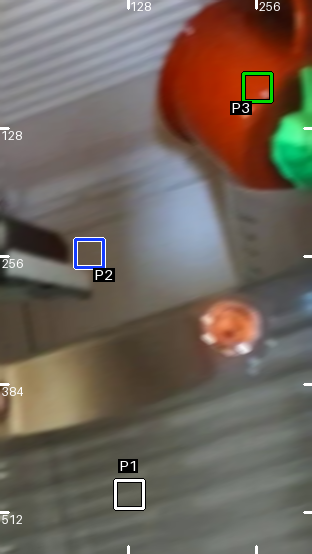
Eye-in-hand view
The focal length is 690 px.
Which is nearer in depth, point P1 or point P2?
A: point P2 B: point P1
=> B
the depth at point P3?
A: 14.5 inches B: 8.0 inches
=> A
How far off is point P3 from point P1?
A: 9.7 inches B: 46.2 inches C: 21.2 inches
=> A
